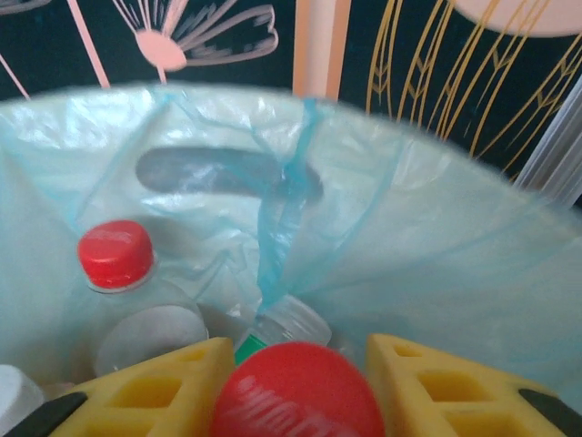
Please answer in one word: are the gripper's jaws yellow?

Yes

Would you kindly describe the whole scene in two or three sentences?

A yellow gripper holds something with a red cap over an open bin or container lined with a translucent pale blue plastic bag. Inside the bag are clear plastic bottles, including one with a red cap. Behind it is a dark surface decorated with pink and gold plant-like designs.

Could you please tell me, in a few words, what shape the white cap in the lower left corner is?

Round, like a short cylinder

How much distance lies between the red-capped bottle at <115, 255> and the blue bag at <408, 237>, point to point in millimeters?

119 mm

